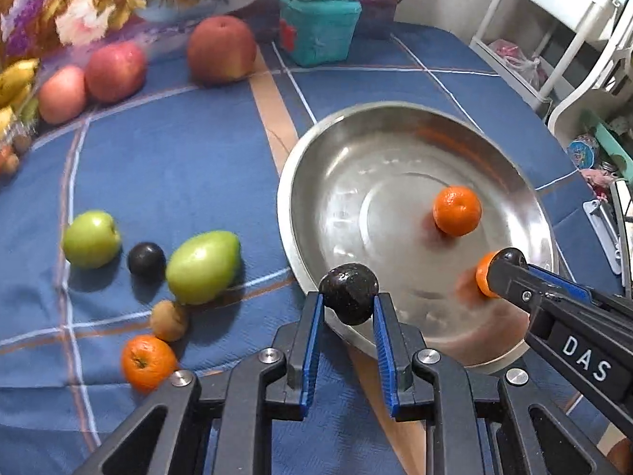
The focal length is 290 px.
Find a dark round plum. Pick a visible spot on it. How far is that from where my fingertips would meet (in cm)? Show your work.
Where the fingertips would meet: pixel (343, 298), depth: about 13.1 cm
Dark round plum: pixel (348, 285), depth: about 12.5 cm
Forward = object depth - fingertip depth = 12.5 - 13.1 = -0.6 cm
Right of the fingertips: about 0.2 cm
Down from the fingertips: about -0.7 cm
Distance = sqrt(forward^2 + right^2 + down^2) = sqrt((-0.6)^2 + 0.2^2 + (-0.7)^2) = 0.9 cm
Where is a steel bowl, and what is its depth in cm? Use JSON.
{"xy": [302, 173], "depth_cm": 20.0}
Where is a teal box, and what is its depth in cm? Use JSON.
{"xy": [319, 29], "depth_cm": 26.5}
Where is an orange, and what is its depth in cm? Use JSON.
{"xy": [147, 361], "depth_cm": 11.9}
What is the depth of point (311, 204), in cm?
20.5
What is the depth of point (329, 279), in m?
0.129
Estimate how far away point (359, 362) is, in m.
0.167
